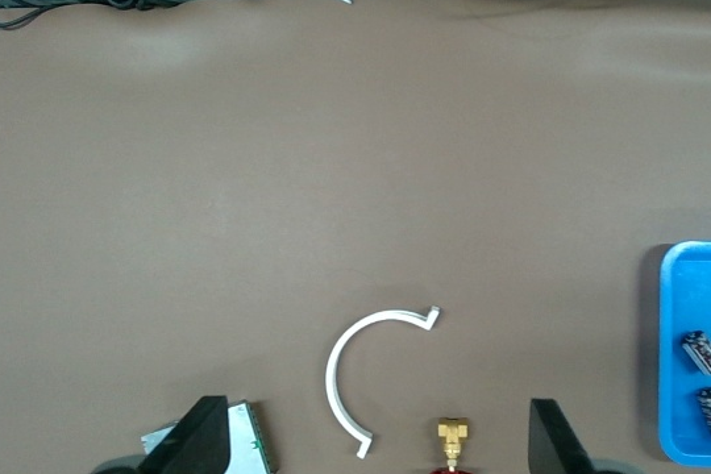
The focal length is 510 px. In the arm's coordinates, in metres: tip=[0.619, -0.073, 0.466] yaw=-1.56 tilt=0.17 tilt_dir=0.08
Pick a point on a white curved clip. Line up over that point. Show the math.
White curved clip: at (425, 323)
Where the gripper would land: (409, 317)
Gap right in the image ≈ 0.020 m
Gap up in the image ≈ -0.007 m
Image right, in the arm's axes = (cos(yaw), sin(yaw)) = (cos(-1.56), sin(-1.56)) = (0.011, -1.000)
Image up, in the arm's axes = (-sin(yaw), cos(yaw)) = (1.000, 0.011)
Move = gap right × image right + gap up × image up = 0.020 × (0.011, -1.000) + (-0.007) × (1.000, 0.011) = (-0.007, -0.020) m
Target = tip + move = (0.619, -0.073) + (-0.007, -0.020) = (0.612, -0.093) m
Length of the move = √((-0.007)² + (-0.020)²) = 0.021 m
Lined up before the move (within 0.02 m)? 0.021 ≥ 0.02, so no
